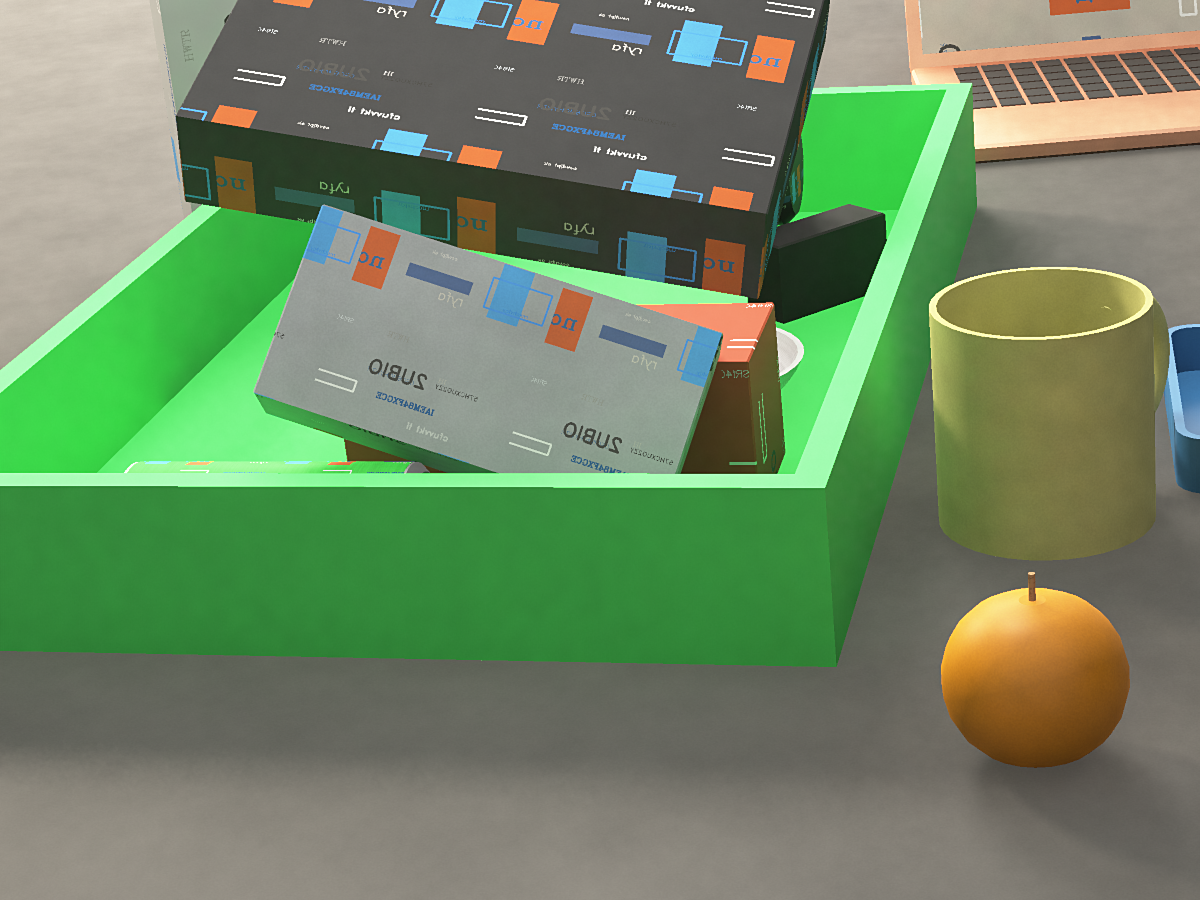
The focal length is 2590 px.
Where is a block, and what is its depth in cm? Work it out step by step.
Location: (822, 261)
Opposite edges: (803, 218), (832, 306)
Span in the image = sqrt((832 - 803)**2 + (306 - 218)**2) = 93 px
Real span ~ 4.9 cm
Depth = focal length * real span / span in the image = 2590 * 4.9 / 93 = 136.5 cm
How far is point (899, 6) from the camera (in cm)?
205.0
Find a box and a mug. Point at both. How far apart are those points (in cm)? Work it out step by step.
Box: pixel (479, 360), depth ~ 106.7 cm
Mug: pixel (1046, 410), depth ~ 104.3 cm
Difference in the image plane ~ 23.1 cm
Depth difference = 106.7 - 104.3 = 2.4 cm
Total distance = sqrt(difference in the image plane**2 + depth difference**2) = sqrt(23.1**2 + 2.4**2) = 23.2 cm
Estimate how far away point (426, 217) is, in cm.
127.7
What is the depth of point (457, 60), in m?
1.30
